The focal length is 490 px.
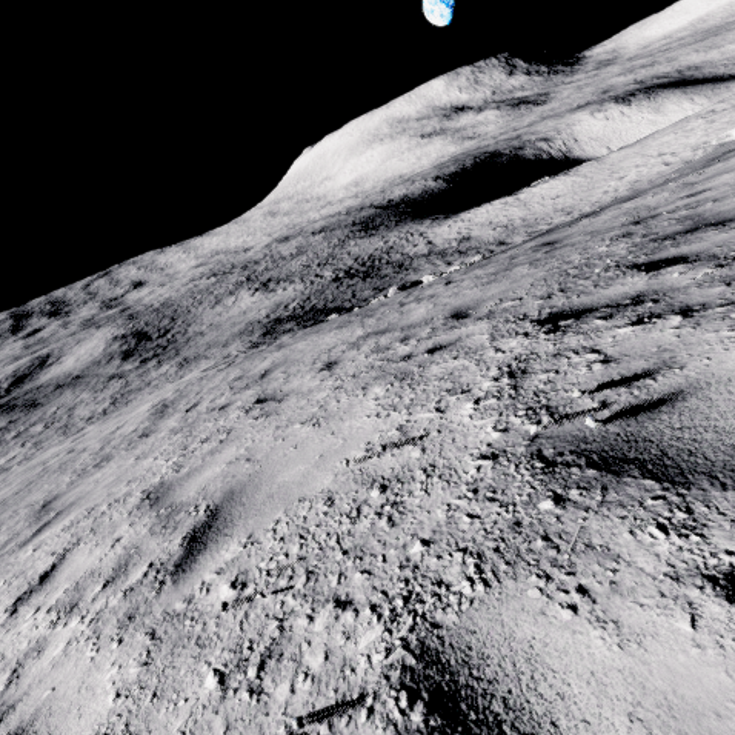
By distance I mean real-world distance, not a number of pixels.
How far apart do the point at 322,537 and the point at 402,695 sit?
108 centimetres

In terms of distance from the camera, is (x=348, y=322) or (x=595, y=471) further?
(x=348, y=322)

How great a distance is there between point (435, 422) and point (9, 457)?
35089 millimetres

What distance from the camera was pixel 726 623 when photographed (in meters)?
1.21

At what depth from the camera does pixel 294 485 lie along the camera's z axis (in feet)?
10.8

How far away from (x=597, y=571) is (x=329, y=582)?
104cm

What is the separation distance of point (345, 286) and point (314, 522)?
4676 cm

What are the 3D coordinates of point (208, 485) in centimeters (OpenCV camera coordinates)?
(-139, 100, 427)

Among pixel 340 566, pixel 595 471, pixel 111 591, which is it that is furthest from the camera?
pixel 111 591

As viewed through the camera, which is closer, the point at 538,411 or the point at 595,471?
the point at 595,471

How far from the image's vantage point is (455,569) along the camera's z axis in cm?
179

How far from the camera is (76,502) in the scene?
654 centimetres

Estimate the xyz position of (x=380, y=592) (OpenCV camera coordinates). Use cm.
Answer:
(4, 81, 187)

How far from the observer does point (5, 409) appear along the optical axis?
5004cm

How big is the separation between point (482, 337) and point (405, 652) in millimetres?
3365

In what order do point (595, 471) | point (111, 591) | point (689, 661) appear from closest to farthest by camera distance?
point (689, 661) < point (595, 471) < point (111, 591)

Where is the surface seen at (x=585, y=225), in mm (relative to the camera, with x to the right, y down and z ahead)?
(4232, -2822, 9774)

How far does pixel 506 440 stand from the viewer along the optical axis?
249 cm

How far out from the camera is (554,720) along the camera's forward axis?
1190 mm

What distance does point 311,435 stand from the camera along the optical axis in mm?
4232

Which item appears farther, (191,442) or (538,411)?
(191,442)

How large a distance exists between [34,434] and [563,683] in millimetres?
41501

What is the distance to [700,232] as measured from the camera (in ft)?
15.4
